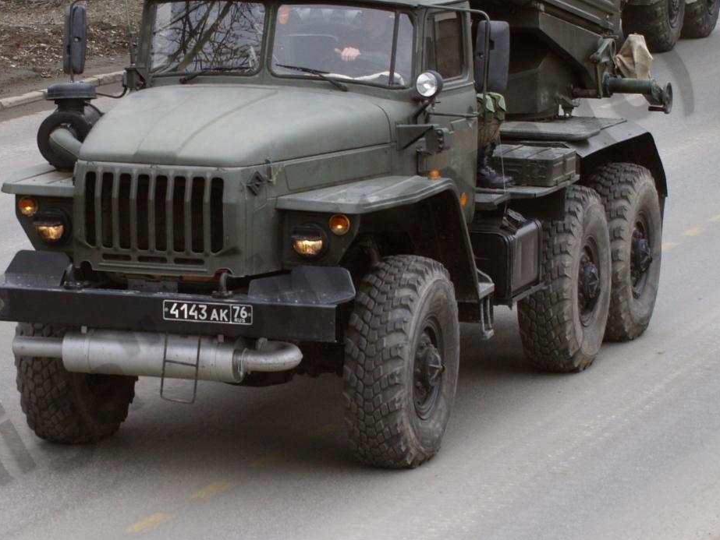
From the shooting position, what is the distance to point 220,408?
11.7 meters

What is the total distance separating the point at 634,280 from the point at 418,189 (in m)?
3.27

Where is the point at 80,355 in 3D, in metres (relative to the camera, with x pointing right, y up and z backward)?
(-1.29, -0.39, -9.97)

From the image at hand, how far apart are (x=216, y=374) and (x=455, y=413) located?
216cm

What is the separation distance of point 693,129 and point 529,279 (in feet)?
32.1

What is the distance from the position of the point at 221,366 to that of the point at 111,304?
0.58 m

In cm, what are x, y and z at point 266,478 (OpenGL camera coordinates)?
(-45, -100, -1042)

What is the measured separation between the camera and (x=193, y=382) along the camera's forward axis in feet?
38.9

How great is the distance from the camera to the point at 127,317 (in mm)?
9891

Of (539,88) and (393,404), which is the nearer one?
(393,404)

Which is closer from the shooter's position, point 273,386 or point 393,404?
point 393,404

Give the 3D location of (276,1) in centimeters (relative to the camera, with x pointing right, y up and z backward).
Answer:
(-42, 136, -1101)

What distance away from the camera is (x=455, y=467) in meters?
10.7

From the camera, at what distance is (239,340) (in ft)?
32.8

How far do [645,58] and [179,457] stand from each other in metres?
10.7

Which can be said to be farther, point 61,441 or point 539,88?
point 539,88

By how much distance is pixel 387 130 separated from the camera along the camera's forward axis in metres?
10.7

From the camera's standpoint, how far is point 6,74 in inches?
930

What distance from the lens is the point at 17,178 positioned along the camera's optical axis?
10479 millimetres

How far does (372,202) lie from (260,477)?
4.85 ft

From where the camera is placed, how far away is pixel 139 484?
10.3 meters
